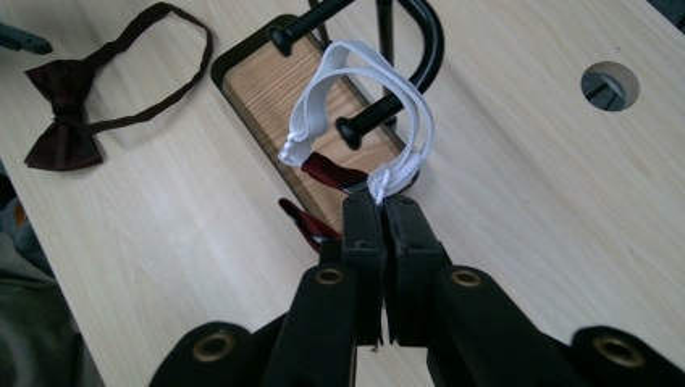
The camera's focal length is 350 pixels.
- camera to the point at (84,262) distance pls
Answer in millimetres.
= 325
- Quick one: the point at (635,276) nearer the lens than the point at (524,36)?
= yes
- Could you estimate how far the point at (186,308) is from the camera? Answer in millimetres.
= 309
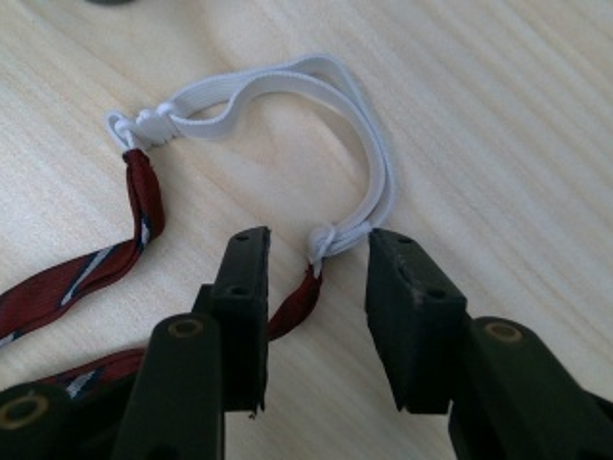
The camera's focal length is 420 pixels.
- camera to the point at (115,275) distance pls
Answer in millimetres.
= 117
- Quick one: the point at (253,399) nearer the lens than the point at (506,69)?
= yes
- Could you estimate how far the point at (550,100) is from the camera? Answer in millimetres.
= 129
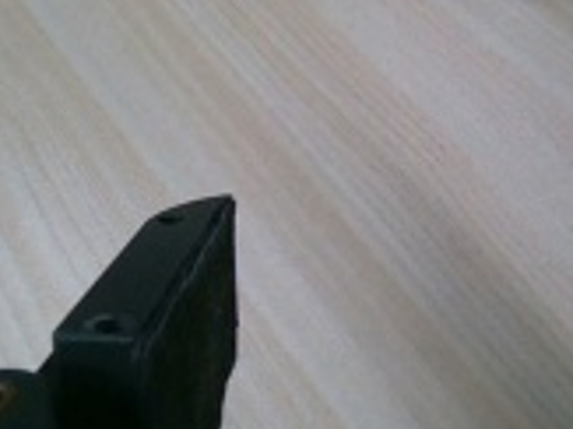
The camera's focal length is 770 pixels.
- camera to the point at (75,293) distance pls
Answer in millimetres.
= 191
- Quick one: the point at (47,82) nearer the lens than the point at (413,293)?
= no
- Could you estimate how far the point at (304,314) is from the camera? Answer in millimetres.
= 172
